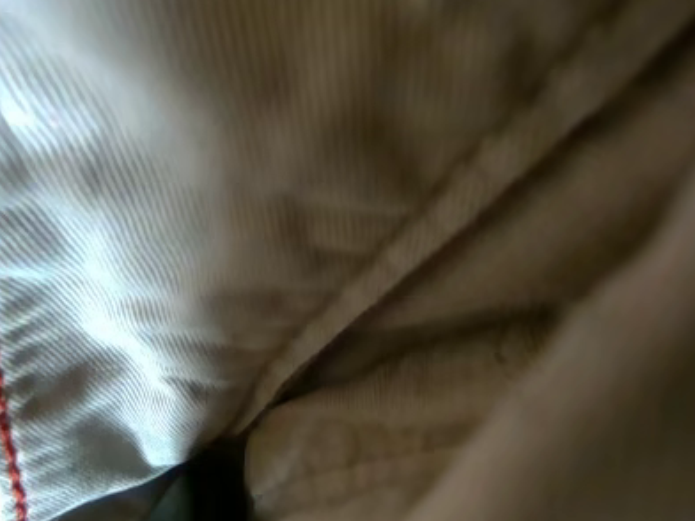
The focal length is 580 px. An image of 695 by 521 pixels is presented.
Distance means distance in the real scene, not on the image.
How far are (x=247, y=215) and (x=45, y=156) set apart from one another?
2.4 centimetres

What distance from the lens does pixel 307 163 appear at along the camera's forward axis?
2.44 inches

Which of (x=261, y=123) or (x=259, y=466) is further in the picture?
(x=259, y=466)

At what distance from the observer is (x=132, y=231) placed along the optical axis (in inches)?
2.64

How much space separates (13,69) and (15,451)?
2.44 inches

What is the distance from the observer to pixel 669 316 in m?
0.064

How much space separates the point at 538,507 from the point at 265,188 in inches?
2.02

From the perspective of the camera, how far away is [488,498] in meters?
0.073

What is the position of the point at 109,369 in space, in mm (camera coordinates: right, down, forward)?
(-36, 16, 82)

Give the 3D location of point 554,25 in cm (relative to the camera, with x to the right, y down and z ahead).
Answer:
(1.8, -2.1, 5.4)

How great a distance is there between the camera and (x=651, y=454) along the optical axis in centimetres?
7.1

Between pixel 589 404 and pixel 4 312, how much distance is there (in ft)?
0.249

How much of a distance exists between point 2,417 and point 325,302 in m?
0.054

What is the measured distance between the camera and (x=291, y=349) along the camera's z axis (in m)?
0.080

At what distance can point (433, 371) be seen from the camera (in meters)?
0.078

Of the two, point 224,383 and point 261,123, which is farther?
point 224,383

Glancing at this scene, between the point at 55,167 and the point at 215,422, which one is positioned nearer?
the point at 55,167

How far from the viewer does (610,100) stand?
58 mm

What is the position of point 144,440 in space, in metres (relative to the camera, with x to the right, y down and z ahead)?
(-0.033, 0.029, 0.089)

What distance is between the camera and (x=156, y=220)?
66mm
